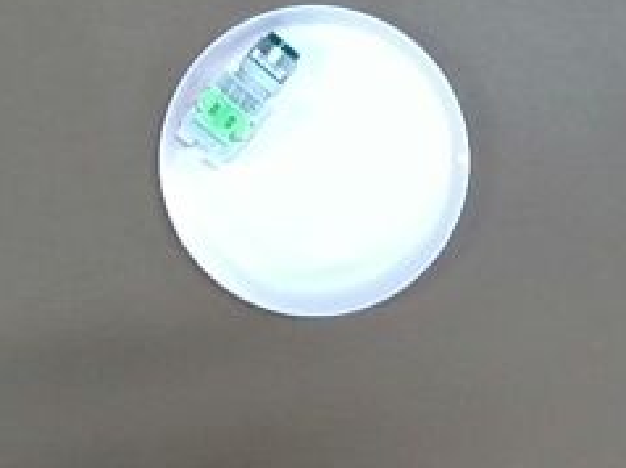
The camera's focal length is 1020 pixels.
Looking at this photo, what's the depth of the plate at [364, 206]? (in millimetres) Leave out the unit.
621

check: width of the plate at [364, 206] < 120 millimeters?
nope

